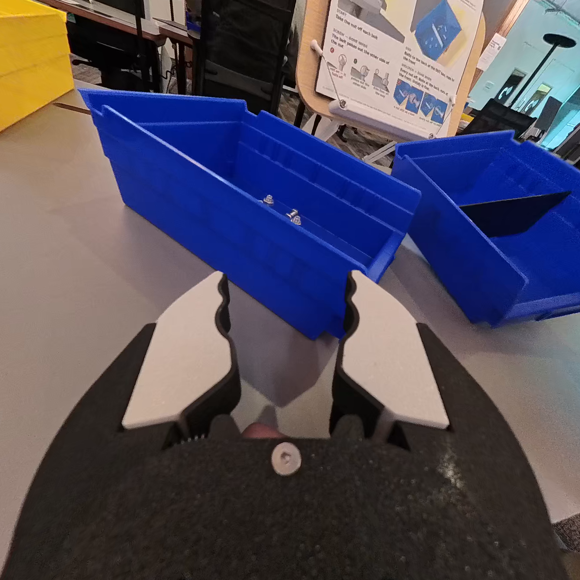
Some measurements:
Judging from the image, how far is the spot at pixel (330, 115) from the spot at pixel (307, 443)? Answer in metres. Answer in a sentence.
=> A straight line from the spot at pixel (330, 115) to the spot at pixel (307, 443) would be 0.487 metres long.
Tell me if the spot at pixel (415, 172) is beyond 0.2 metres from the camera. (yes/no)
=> yes
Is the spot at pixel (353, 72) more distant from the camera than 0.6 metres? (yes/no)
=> no
